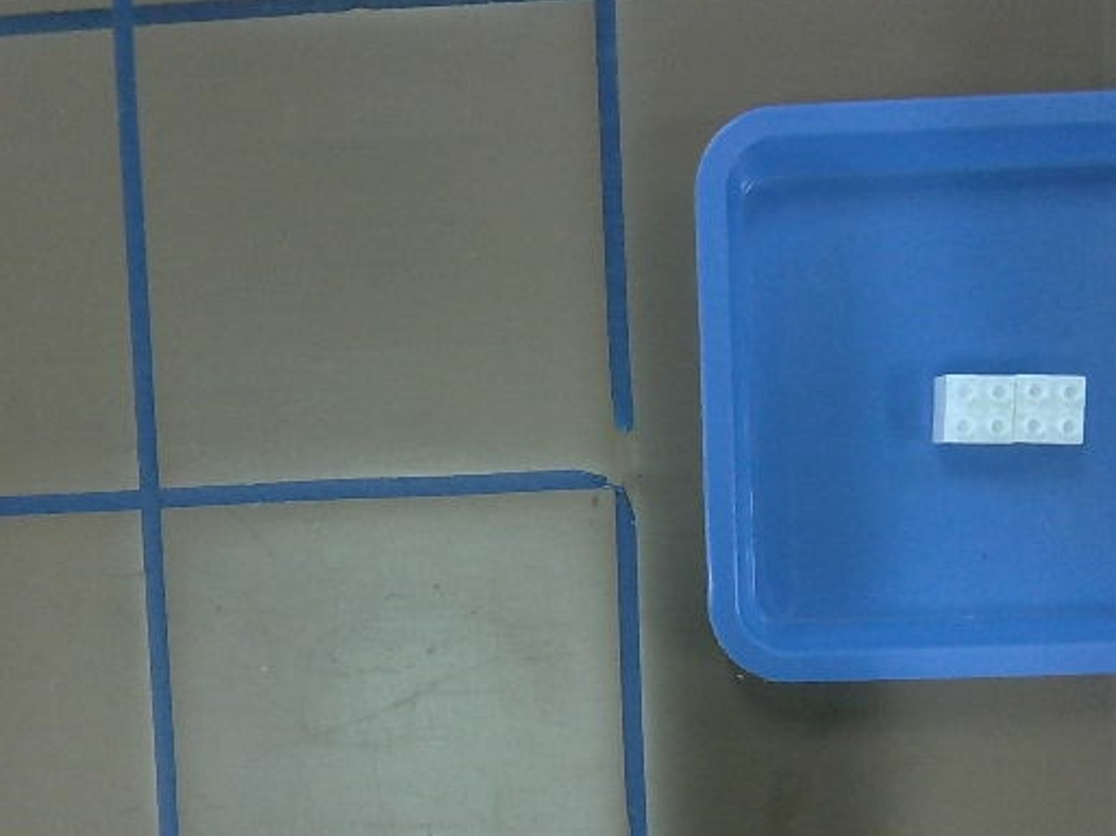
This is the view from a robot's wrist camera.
The breadth of the block at (973, 406) is about 1.5 inches.
By my estimate, the tray at (886, 247) is 19.4 inches from the camera.
